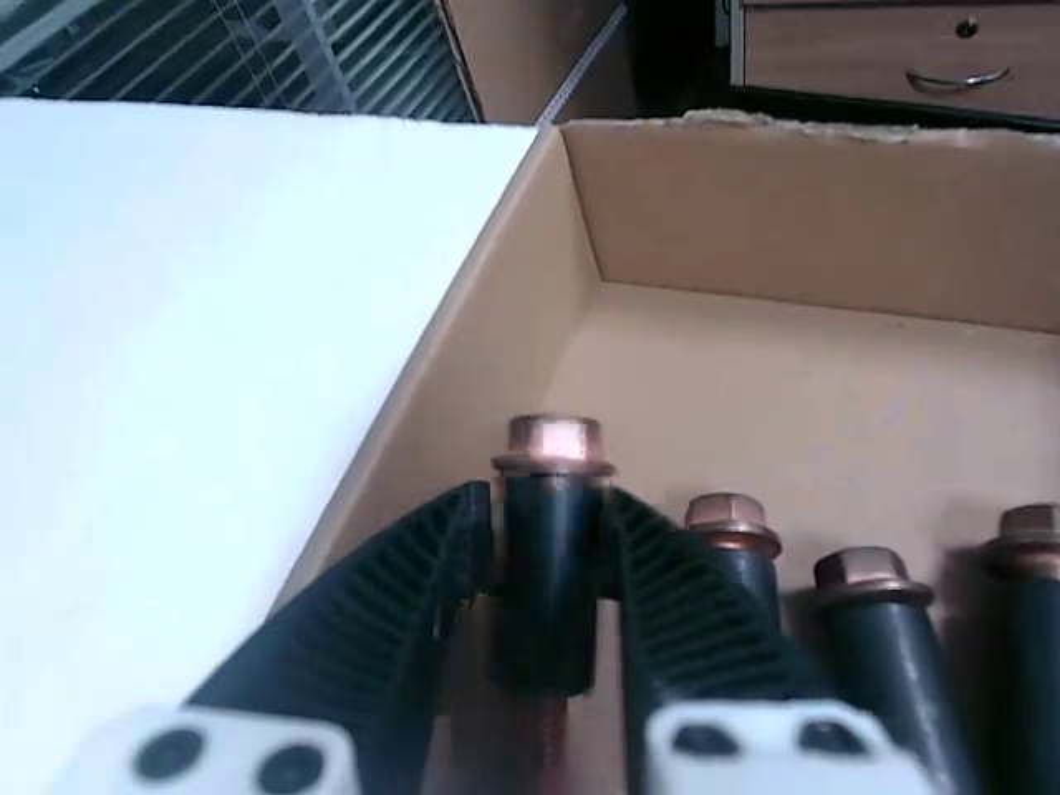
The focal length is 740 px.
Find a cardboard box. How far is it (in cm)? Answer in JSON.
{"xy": [795, 217], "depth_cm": 18.2}
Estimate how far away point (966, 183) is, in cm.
16.1
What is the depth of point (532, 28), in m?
1.12
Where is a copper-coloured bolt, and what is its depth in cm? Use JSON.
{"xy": [550, 441], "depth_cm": 12.7}
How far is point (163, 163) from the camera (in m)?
0.29
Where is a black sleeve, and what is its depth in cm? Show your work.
Position in the image: (547, 598)
Endpoints: (539, 696), (555, 476)
Size in pixels = sqrt((555 - 539)**2 + (696 - 476)**2) = 221 px
Real size ~ 3.5 cm
Depth = focal length * real size / size in pixels = 740 * 3.5 / 221 = 11.7 cm
